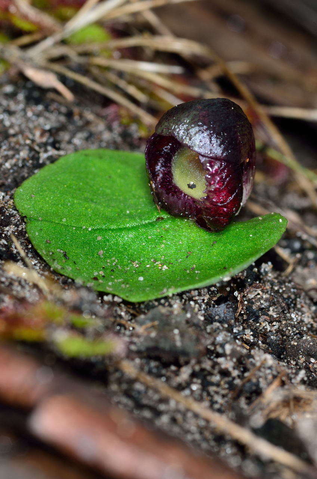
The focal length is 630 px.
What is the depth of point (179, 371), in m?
0.045
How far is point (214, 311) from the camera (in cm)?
5.0
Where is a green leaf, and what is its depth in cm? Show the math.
Position in the image: (129, 230)
Endpoints: (15, 197), (250, 262)
Size in the image = √((250 - 15)² + (262 - 197)²) = 244 px
Real size ≈ 2.0 cm
Depth = focal length · real size / size in the image = 630 · 2.0 / 244 = 5.2 cm
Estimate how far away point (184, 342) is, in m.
0.045
